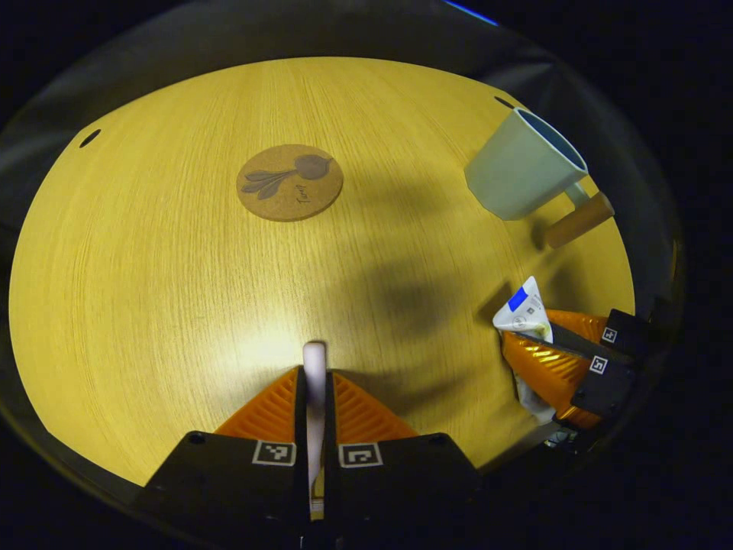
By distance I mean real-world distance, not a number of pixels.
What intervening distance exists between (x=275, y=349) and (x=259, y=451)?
0.088m

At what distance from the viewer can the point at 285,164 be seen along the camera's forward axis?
17.3 centimetres

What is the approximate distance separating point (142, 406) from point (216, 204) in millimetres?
198

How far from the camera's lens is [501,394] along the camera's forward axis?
0.166 m

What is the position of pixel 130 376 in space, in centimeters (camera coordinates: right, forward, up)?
(-17.6, 10.6, -9.2)

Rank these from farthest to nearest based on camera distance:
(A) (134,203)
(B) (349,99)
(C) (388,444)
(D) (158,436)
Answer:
(B) (349,99), (A) (134,203), (D) (158,436), (C) (388,444)

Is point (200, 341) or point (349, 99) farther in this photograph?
point (349, 99)

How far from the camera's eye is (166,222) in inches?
5.58

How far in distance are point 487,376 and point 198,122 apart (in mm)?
395

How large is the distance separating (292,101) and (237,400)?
32.8cm

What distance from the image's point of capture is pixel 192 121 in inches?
6.67

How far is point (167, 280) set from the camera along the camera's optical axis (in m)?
0.133

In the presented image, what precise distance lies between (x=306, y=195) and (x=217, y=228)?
0.071 metres

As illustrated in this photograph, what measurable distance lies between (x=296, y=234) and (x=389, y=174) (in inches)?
3.91

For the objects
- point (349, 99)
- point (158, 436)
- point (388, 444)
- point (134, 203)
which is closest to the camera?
point (388, 444)

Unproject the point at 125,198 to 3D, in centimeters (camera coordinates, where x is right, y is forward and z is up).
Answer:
(-22.3, 13.6, 8.8)

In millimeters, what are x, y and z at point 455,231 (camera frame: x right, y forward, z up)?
(74, 189, 39)

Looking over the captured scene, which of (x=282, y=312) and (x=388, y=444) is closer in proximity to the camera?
(x=388, y=444)

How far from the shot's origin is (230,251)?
5.84 inches

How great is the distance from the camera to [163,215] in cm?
14.2

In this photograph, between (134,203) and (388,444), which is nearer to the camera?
(388,444)

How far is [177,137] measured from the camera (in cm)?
16.1

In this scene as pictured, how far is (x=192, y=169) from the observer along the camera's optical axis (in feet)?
0.513
